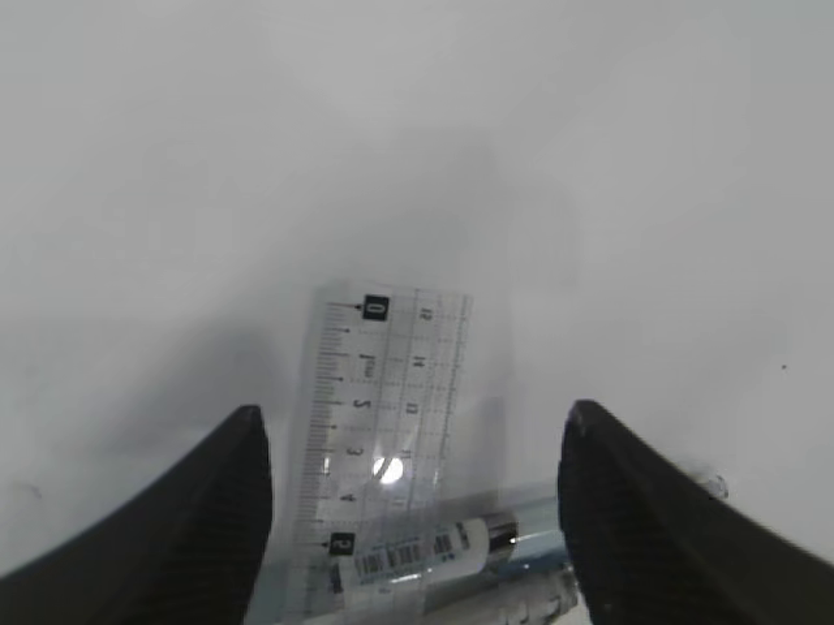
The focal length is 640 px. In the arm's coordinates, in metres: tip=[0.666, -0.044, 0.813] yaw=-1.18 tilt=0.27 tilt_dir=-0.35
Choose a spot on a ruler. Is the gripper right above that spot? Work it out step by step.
Ruler: at (386, 348)
Where the gripper would land: (392, 379)
Offset right in the picture ~ -0.002 m
Offset up in the picture ~ 0.007 m
Picture right, in the arm's axes = (cos(yaw), sin(yaw)) = (cos(-1.18), sin(-1.18)) = (0.381, -0.925)
Picture up, in the arm's axes = (-sin(yaw), cos(yaw)) = (0.925, 0.381)
Move = offset right * picture right + offset up * picture up = -0.002 * (0.381, -0.925) + 0.007 * (0.925, 0.381) = (0.006, 0.005) m
New position = tip + move = (0.666, -0.044) + (0.006, 0.005) = (0.672, -0.039) m
Distance to move = sqrt(0.006**2 + 0.005**2) = 0.008 m
Lined up (within 0.02 m)? 0.008 < 0.02, so yes
